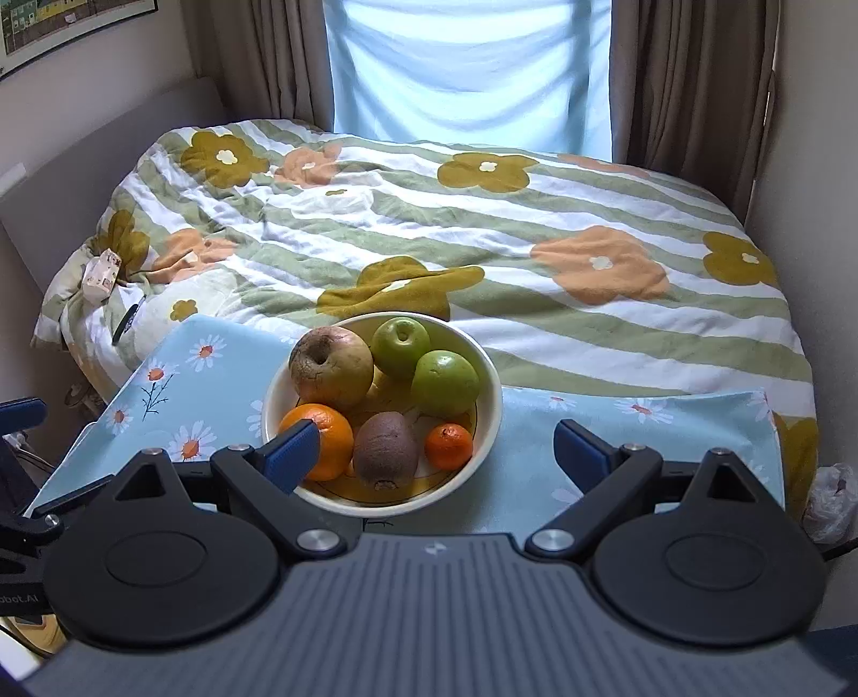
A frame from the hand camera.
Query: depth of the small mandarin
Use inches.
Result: about 11.1 inches
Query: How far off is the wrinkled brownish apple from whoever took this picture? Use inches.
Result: about 11.9 inches
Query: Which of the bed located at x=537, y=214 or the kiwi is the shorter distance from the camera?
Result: the kiwi
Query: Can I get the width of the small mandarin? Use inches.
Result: about 1.4 inches
